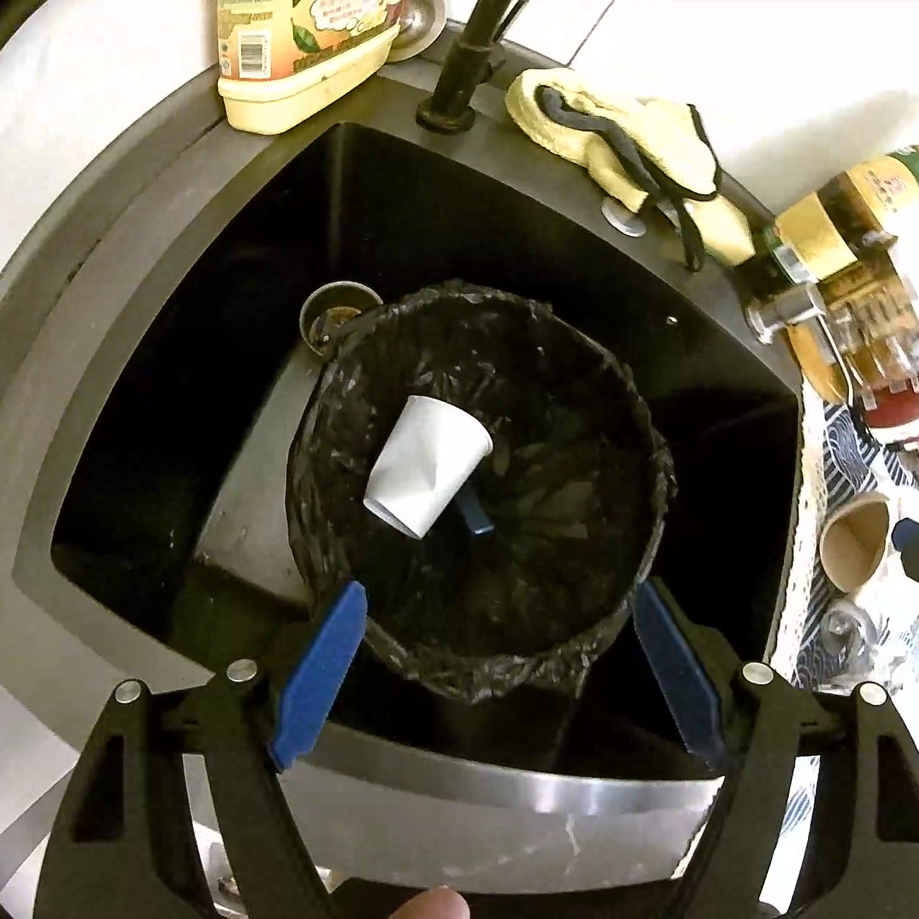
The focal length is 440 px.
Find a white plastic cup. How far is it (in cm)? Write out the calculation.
Position in the image: (436, 445)
Opposite edges: (393, 526), (459, 408)
Apparent span = √((459 − 393)² + (526 − 408)²) = 135 px
Real span ≈ 9.5 cm
Depth = focal length × real span / apparent span = 440 × 9.5 / 135 = 31.0 cm
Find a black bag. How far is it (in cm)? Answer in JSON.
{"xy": [471, 617], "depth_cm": 29.3}
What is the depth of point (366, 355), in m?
0.26
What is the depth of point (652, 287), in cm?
26.7
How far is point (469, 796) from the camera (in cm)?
15.9
